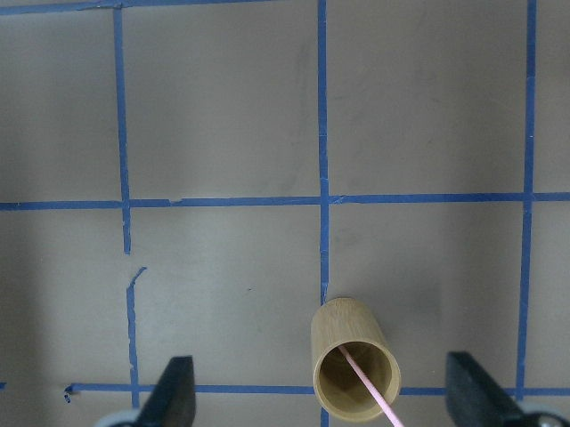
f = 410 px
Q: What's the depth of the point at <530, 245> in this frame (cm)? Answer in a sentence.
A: I'd estimate 48.5 cm.
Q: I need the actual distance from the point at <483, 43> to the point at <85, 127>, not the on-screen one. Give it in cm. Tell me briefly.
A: Around 47.8 cm.
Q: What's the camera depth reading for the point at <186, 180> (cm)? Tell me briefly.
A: 50.4 cm, roughly.
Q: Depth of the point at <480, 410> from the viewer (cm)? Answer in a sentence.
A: The point at <480, 410> sits about 11.9 cm away.
